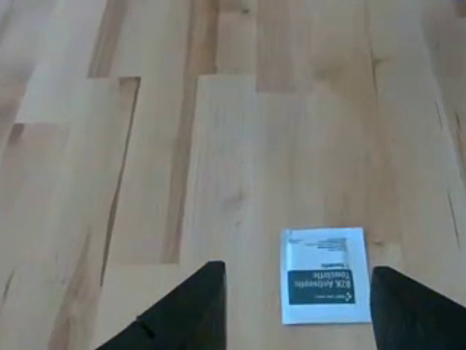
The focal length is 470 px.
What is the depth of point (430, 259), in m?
0.272
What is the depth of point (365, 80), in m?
0.347
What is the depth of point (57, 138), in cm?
32.8
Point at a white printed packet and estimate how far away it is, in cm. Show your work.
Location: (323, 256)
Endpoints: (323, 228), (325, 322)
Size in the image = sqrt((325 - 323)^2 + (322 - 228)^2) = 94 px
True size: about 5.6 cm
Distance from the camera = focal length * true size / size in the image = 470 * 5.6 / 94 = 28.0 cm
